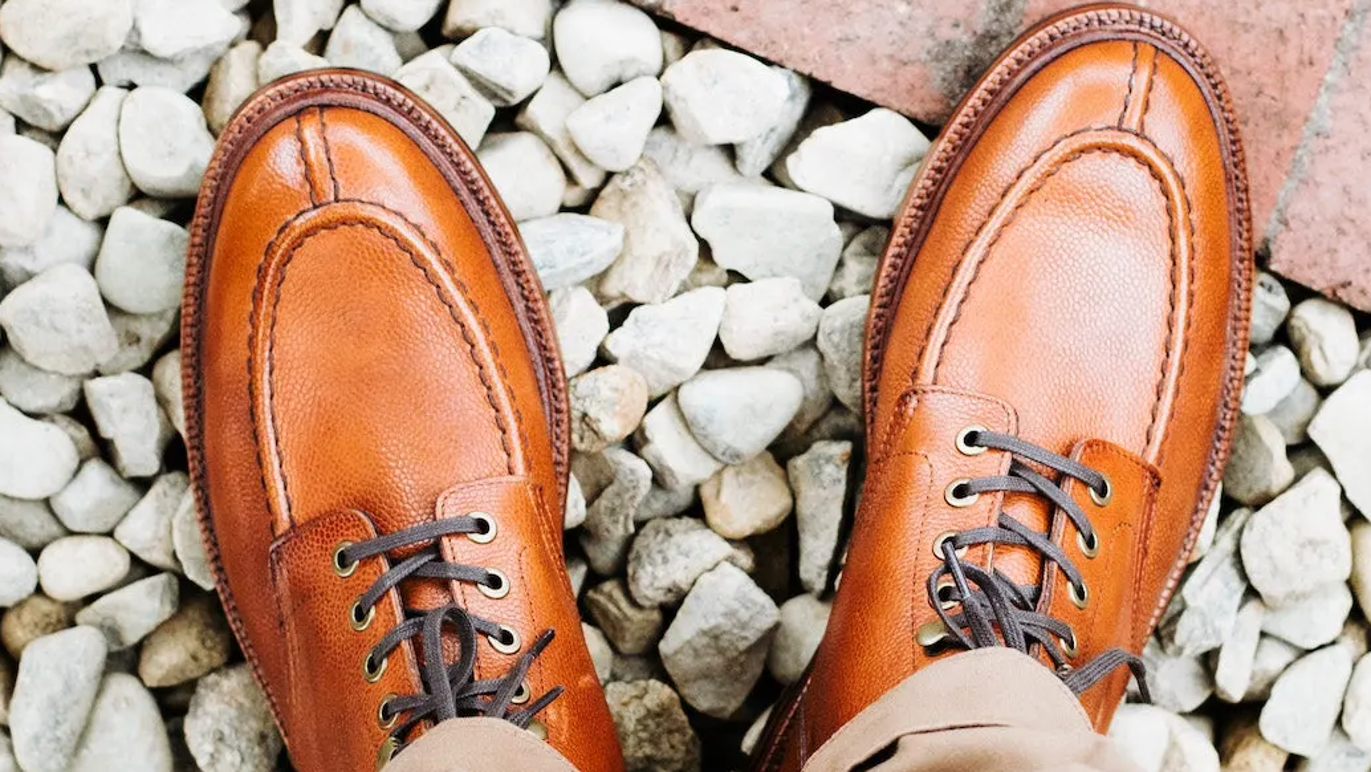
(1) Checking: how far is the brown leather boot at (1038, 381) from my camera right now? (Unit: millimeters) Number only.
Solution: 828
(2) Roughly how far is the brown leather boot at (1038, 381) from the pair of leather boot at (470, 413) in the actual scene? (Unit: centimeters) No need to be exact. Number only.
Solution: 18
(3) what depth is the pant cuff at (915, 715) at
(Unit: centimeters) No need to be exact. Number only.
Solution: 71
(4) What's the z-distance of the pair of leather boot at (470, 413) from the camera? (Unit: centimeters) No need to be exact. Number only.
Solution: 80
